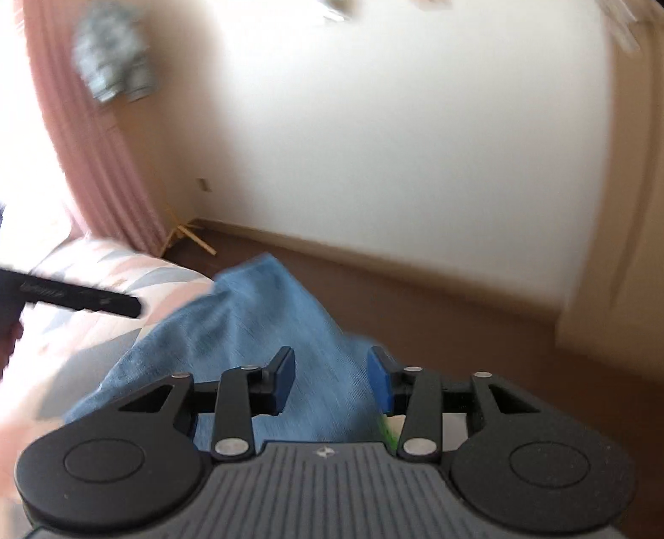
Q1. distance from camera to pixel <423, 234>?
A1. 111.3 cm.

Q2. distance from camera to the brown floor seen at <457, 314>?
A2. 103.1 cm.

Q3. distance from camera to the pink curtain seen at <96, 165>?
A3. 126.7 cm.

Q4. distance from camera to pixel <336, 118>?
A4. 100.8 cm.

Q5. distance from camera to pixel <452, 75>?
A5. 70.8 cm.

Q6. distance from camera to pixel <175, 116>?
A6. 142.8 cm.

